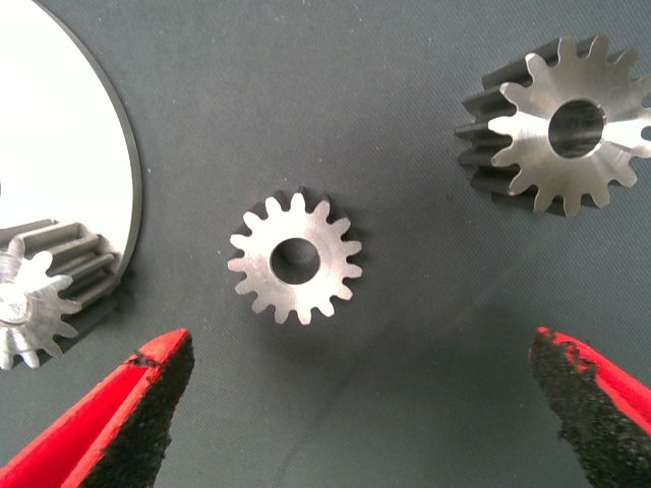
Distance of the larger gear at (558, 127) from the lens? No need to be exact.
11 centimeters
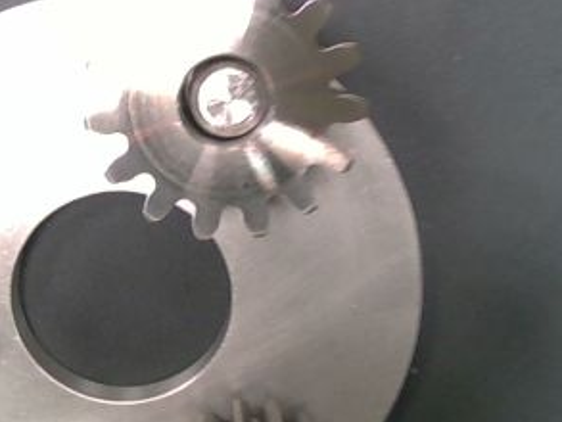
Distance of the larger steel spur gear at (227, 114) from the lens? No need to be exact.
12 centimeters
